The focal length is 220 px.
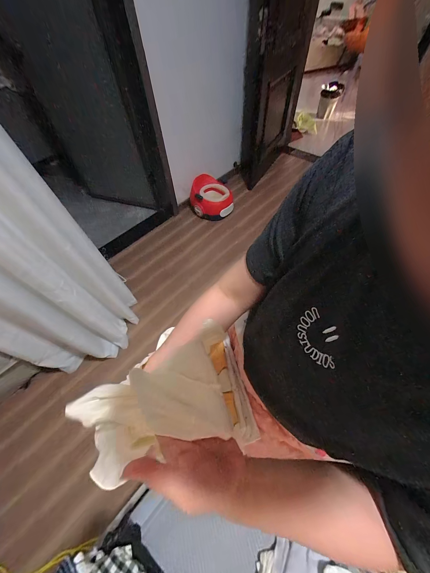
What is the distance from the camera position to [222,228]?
5.526ft

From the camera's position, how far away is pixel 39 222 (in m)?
0.672

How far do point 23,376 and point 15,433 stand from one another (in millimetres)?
251

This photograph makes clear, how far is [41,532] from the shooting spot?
0.795 metres

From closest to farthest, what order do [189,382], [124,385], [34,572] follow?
[189,382], [124,385], [34,572]

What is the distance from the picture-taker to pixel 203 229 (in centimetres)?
177.4

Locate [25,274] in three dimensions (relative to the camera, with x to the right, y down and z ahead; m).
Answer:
(-0.581, -0.035, 0.660)

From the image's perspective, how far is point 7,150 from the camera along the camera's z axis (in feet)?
1.892

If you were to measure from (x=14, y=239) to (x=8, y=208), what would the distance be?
0.282 feet

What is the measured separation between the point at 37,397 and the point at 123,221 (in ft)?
3.955

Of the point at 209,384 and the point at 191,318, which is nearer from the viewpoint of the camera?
the point at 209,384

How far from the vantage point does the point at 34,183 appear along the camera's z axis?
0.657 meters

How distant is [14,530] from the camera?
0.801 m

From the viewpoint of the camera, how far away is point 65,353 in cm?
105.0

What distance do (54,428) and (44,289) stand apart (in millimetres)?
753

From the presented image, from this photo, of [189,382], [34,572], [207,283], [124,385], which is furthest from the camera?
[207,283]

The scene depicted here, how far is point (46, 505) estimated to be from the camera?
84.1 cm

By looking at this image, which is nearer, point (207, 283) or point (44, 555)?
point (44, 555)

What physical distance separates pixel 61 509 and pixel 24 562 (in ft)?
0.497

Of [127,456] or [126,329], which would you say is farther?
[126,329]

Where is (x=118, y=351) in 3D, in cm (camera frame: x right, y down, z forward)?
(-53.2, 35.8, 118.8)

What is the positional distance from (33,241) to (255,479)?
0.819 m

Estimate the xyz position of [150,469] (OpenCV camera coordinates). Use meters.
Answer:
(-0.053, 0.150, 0.176)
